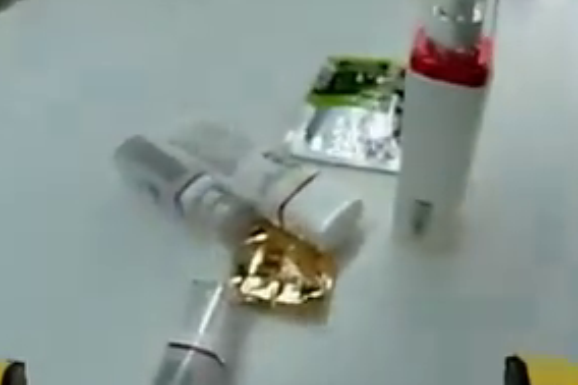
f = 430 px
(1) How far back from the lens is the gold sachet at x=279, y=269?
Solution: 252 mm
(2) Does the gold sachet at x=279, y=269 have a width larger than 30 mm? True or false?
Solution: true
